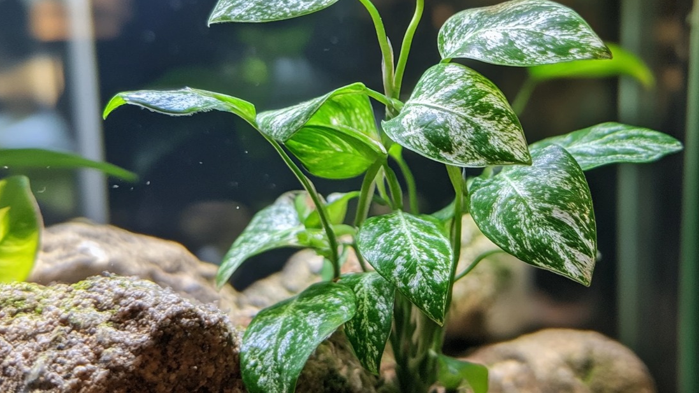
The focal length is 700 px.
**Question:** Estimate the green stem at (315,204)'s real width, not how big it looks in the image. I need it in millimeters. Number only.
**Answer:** 3

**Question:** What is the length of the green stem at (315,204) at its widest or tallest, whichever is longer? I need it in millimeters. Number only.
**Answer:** 64

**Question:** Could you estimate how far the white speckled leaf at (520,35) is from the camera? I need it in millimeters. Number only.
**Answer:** 244

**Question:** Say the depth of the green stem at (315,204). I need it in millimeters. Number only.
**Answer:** 270

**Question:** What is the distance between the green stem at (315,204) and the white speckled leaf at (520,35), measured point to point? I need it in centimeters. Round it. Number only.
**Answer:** 10

